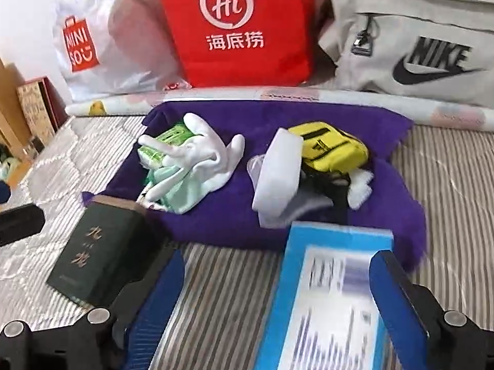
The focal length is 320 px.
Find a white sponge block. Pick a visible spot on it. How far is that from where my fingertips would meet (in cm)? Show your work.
Where the fingertips would meet: at (280, 258), depth ≈ 12.9 cm
White sponge block: at (277, 185), depth ≈ 30.1 cm
Ahead = object depth - fingertip depth = 30.1 - 12.9 = 17.2 cm
Right of the fingertips ≈ -0.1 cm
Down from the fingertips ≈ -2.4 cm
Distance = sqrt(ahead^2 + right^2 + down^2) = sqrt(17.2^2 + (-0.1)^2 + (-2.4)^2) = 17.4 cm
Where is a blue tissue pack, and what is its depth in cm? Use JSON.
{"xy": [317, 365], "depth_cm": 18.5}
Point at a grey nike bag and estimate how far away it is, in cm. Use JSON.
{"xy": [403, 39], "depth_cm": 38.5}
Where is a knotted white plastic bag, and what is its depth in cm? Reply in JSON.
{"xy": [112, 41], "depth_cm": 43.3}
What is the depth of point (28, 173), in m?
0.462
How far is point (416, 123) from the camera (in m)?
0.418
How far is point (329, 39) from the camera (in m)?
0.455
